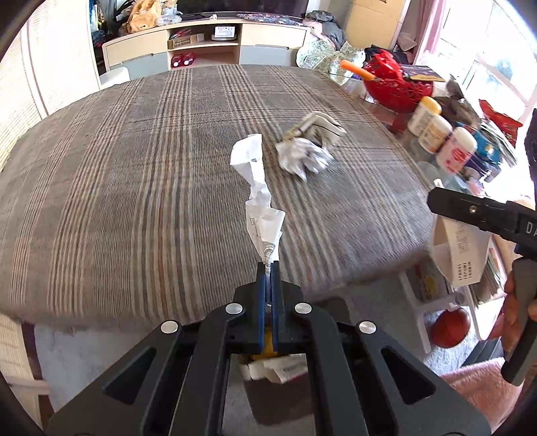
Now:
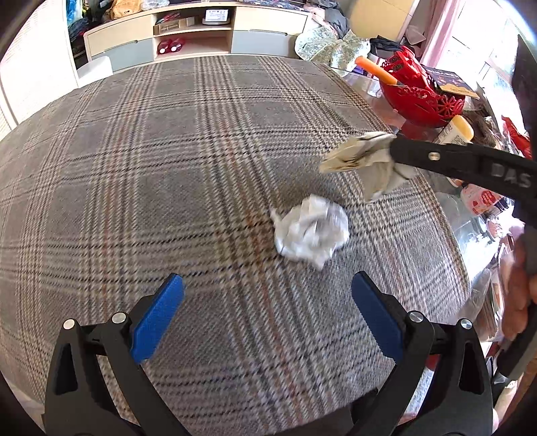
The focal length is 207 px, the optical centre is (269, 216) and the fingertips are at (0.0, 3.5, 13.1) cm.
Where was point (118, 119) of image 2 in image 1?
[167, 100]
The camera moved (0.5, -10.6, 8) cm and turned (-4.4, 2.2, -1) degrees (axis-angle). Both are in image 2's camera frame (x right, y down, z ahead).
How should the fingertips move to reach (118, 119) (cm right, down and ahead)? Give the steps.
Same point in image 1: (167, 100)
Lens distortion: too large to triangulate
Depth by eye ≈ 19.0 cm
Right of the camera ≈ -19.3 cm
Down from the camera ≈ -12.4 cm
Offset = (right, down, depth) - fingertips = (-19.3, -12.4, 19.0) - (0.0, 3.5, 13.1) = (-19.3, -15.9, 5.9) cm
Between the fingers? no
